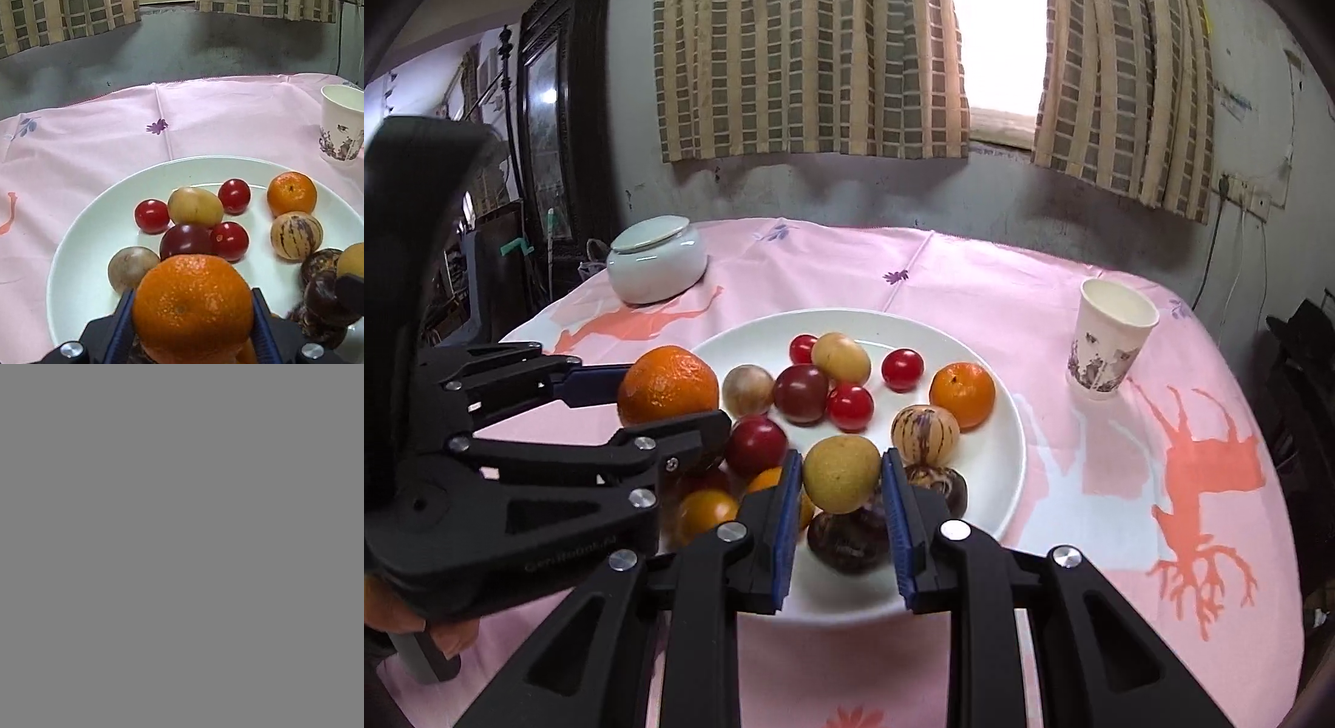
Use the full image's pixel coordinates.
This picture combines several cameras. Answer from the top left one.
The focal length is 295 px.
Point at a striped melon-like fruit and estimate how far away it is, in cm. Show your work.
Pixel: (296, 235)
Opposite edges: (296, 211), (296, 262)
Span in pixels = 262 - 211 = 51 px
Physical span ≈ 3.9 cm
Distance = focal length · physical span / span in pixels = 295 · 3.9 / 51 = 22.6 cm
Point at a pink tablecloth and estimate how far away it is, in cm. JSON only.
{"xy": [95, 141], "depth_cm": 36.8}
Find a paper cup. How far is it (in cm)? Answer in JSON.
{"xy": [346, 124], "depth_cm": 27.9}
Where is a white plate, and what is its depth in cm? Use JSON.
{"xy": [76, 251], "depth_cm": 22.3}
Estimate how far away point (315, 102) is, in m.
0.422
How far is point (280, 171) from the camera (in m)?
0.277
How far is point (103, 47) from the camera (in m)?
0.765
